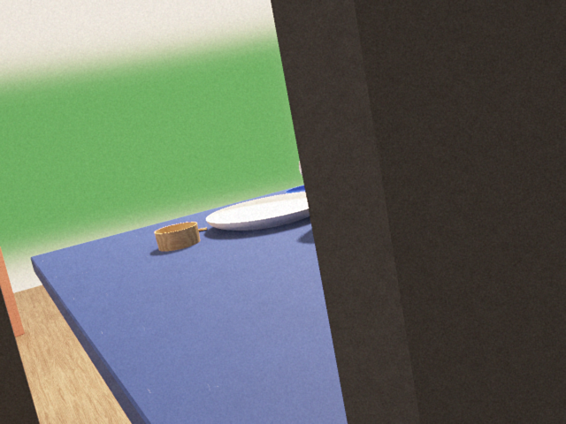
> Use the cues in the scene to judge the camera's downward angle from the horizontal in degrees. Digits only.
10
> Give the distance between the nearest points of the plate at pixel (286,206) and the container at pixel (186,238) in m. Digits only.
0.023
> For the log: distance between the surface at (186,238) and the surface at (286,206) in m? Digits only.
0.229
